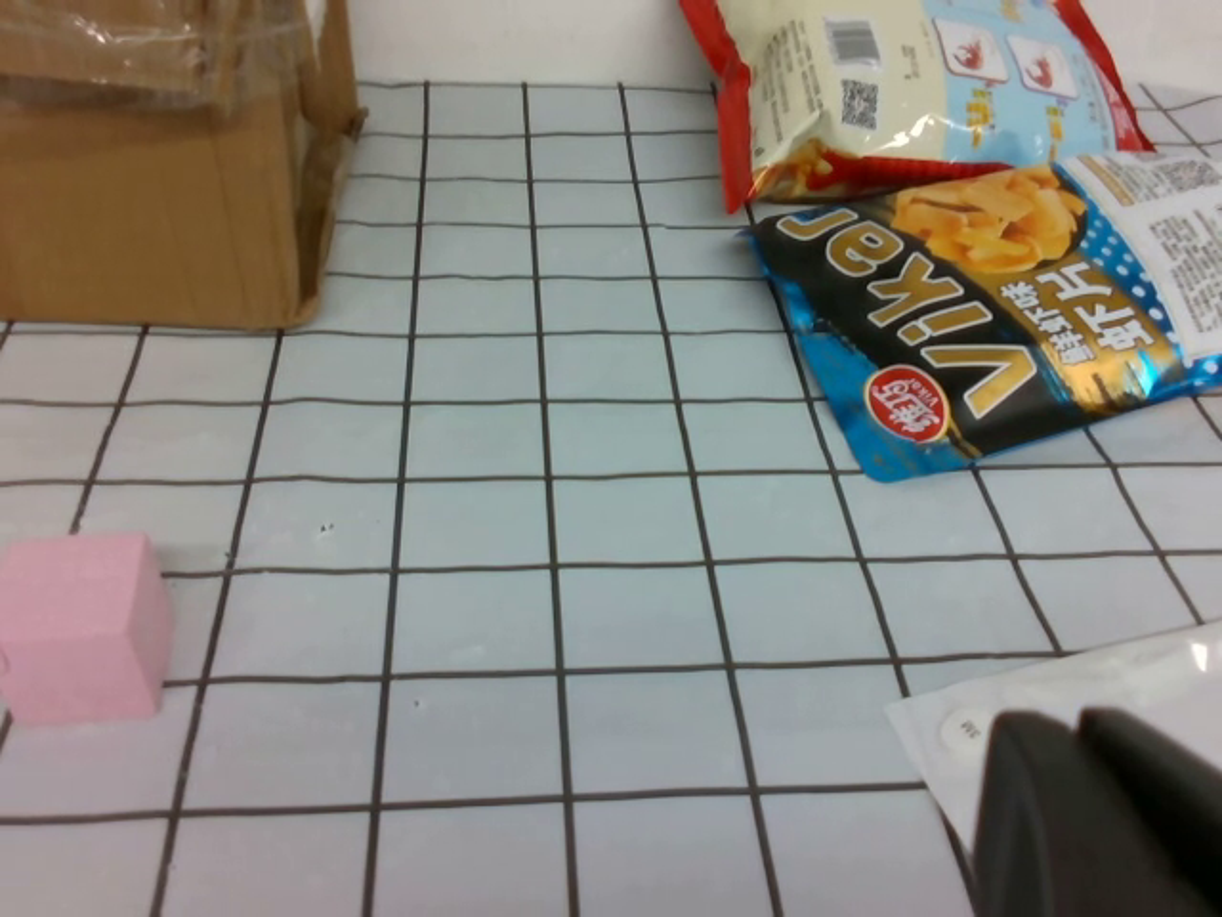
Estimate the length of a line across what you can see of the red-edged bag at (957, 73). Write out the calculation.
True size ≈ 19.7 cm
Endpoints: (718, 104), (1110, 54)
Size in pixels = √((1110 − 718)² + (104 − 54)²) = 395 px
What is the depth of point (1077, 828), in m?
0.091
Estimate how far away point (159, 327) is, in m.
0.431
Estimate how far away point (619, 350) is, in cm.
44.9
